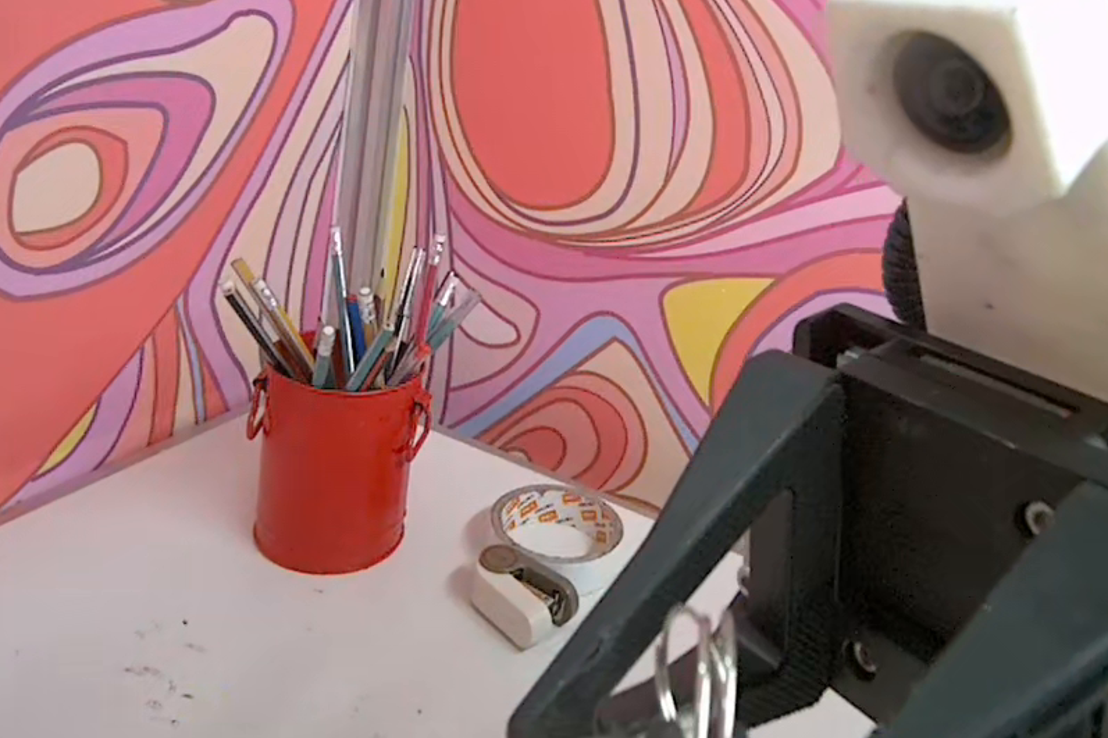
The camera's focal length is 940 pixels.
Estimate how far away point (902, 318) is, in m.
0.201
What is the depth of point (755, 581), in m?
0.175
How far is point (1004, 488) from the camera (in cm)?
15.1
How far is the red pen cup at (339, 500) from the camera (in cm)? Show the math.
Physical size ~ 11.4 cm
Endpoints: (339, 391), (339, 573)
Size in the image = 573 - 391 = 182 px
Depth = focal length * physical size / size in the image = 940 * 11.4 / 182 = 58.9 cm
